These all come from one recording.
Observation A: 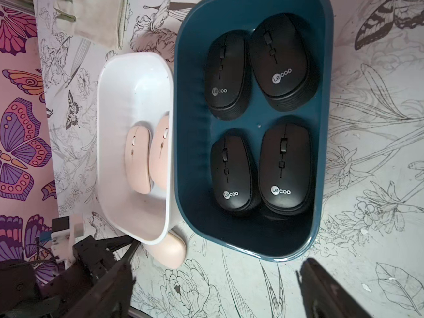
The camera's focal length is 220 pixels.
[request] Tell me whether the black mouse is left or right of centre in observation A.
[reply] right
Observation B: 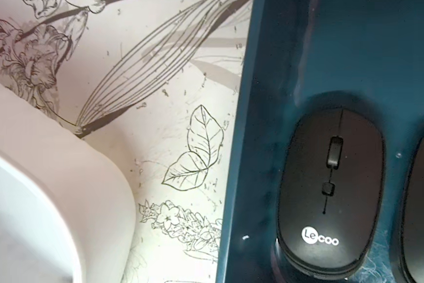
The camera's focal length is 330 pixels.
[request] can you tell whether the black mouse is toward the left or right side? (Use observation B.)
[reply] right
